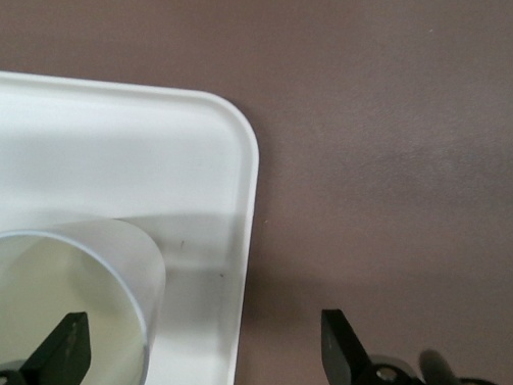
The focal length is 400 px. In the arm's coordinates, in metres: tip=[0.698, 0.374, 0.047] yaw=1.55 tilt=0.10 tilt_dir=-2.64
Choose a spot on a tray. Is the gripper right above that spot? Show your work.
Tray: at (7, 150)
Where the gripper would land: (213, 283)
Offset right in the picture ~ -0.109 m
Offset up in the picture ~ 0.072 m
Picture right, in the arm's axes = (cos(yaw), sin(yaw)) = (cos(1.55), sin(1.55)) = (0.021, 1.000)
Picture up, in the arm's axes = (-sin(yaw), cos(yaw)) = (-1.000, 0.021)
Move = offset right * picture right + offset up * picture up = -0.109 * (0.021, 1.000) + 0.072 * (-1.000, 0.021) = (-0.074, -0.107) m
New position = tip + move = (0.698, 0.374) + (-0.074, -0.107) = (0.624, 0.267) m
Distance to move = sqrt((-0.074)**2 + (-0.107)**2) = 0.130 m
Lined up (within 0.02 m)? 0.130 >= 0.02, so no
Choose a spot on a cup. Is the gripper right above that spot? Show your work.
Cup: at (9, 289)
Where the gripper would land: (213, 283)
Offset right in the picture ~ -0.085 m
Offset up in the picture ~ 0.010 m
Picture right, in the arm's axes = (cos(yaw), sin(yaw)) = (cos(1.55), sin(1.55)) = (0.021, 1.000)
Picture up, in the arm's axes = (-sin(yaw), cos(yaw)) = (-1.000, 0.021)
Move = offset right * picture right + offset up * picture up = -0.085 * (0.021, 1.000) + 0.010 * (-1.000, 0.021) = (-0.012, -0.085) m
New position = tip + move = (0.698, 0.374) + (-0.012, -0.085) = (0.686, 0.289) m
Distance to move = sqrt((-0.012)**2 + (-0.085)**2) = 0.086 m
Lined up (within 0.02 m)? 0.086 >= 0.02, so no
